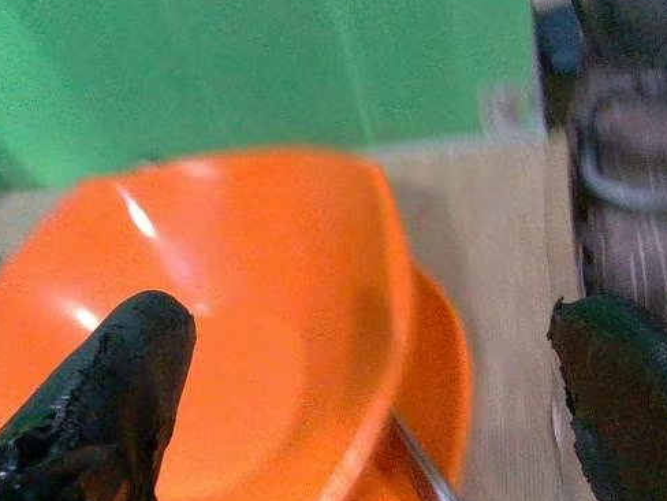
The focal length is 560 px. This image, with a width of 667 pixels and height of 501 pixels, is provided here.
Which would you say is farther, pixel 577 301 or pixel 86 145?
pixel 86 145

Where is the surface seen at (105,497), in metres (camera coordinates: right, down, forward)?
(-0.027, 0.029, 0.065)

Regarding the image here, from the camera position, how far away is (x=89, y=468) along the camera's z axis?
0.063 m

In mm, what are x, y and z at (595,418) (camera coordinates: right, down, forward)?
(40, 26, 84)

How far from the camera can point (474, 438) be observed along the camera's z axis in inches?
7.10

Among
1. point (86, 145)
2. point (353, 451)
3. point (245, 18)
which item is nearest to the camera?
point (353, 451)

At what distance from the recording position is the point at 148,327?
79mm

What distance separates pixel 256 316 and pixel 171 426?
0.466 feet

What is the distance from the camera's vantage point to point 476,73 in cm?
24.2

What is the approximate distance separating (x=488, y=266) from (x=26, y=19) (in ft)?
0.814

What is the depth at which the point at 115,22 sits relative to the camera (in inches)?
10.35

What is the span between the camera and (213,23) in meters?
0.253

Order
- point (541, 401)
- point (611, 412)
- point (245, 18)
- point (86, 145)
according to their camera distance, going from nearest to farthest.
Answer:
point (611, 412), point (541, 401), point (245, 18), point (86, 145)

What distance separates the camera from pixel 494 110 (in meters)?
0.254

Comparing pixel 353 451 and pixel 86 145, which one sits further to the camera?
pixel 86 145

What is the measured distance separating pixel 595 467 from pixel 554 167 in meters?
0.212

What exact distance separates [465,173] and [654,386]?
0.206 metres

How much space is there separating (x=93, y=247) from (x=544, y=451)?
0.643ft

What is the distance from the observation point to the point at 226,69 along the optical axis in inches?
10.54

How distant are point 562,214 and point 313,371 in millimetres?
136

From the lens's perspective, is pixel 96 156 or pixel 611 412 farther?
pixel 96 156

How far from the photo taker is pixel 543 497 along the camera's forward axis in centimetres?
16.9

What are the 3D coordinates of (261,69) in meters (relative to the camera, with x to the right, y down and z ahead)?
(-0.034, -0.085, 0.264)
